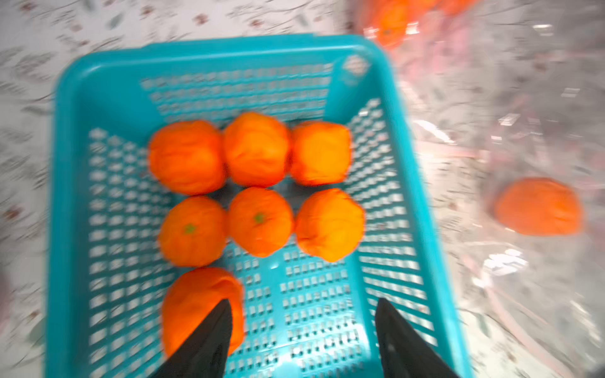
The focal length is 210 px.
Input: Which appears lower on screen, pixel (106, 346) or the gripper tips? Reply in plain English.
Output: Pixel (106, 346) is lower in the photo.
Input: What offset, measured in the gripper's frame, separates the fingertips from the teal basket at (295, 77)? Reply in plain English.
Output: Travel 0.7 cm left, 8.5 cm up and 15.6 cm forward.
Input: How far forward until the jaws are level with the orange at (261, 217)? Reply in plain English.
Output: Looks like 10.3 cm.
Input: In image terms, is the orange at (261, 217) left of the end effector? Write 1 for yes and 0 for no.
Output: 1
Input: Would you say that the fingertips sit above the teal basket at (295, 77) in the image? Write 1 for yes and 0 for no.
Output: 0.
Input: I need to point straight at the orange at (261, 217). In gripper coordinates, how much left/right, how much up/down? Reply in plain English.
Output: To line the gripper up with the orange at (261, 217) in its own frame, it should move 3.8 cm left and 2.4 cm down.
